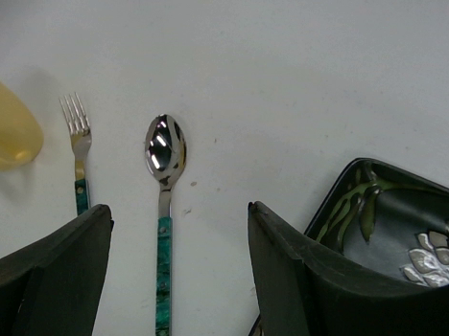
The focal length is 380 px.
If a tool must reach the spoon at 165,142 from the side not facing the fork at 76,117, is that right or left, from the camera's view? right
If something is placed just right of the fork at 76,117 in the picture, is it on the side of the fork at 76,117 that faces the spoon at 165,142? yes
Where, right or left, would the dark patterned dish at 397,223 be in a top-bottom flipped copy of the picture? right
